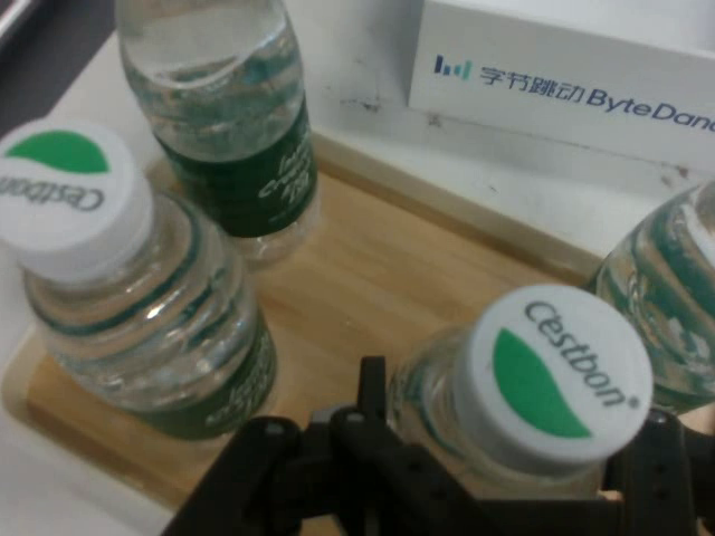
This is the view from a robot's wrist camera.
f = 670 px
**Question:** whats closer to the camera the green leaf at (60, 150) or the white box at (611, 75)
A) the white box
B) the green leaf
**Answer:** B) the green leaf

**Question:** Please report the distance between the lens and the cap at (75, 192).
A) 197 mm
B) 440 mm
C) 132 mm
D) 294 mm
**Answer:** C) 132 mm

